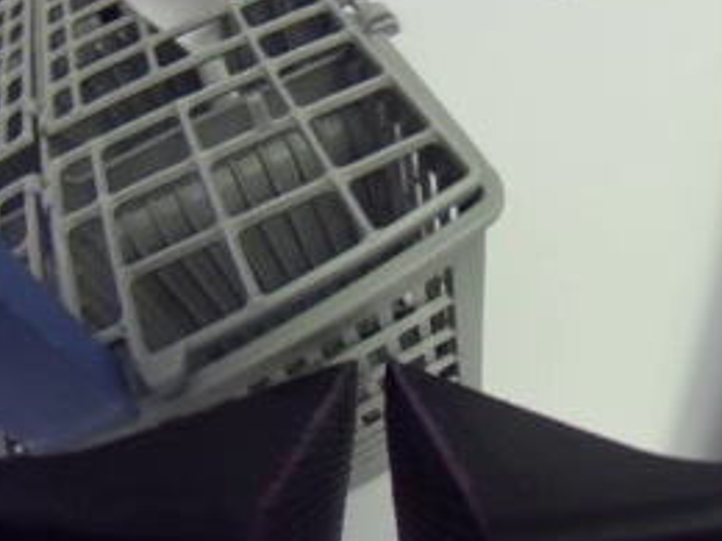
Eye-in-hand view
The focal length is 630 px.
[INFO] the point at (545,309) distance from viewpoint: 8.3 inches
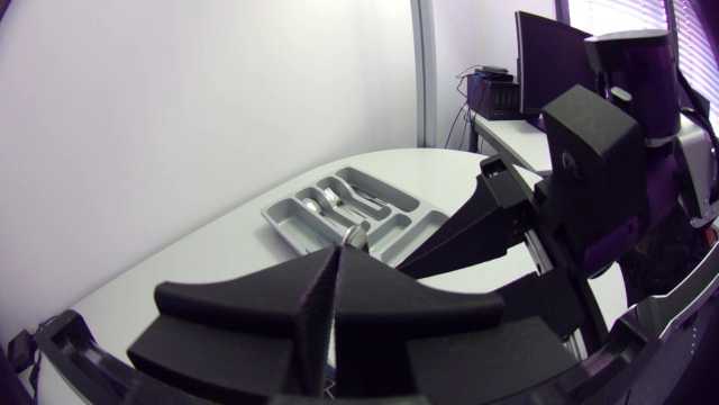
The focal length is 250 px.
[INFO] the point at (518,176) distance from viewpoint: 5.3 inches
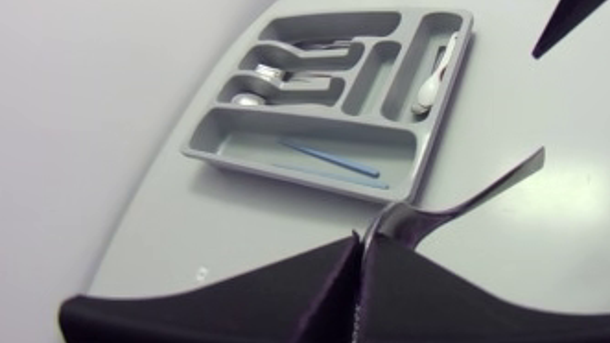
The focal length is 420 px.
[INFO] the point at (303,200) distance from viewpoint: 19.6 inches
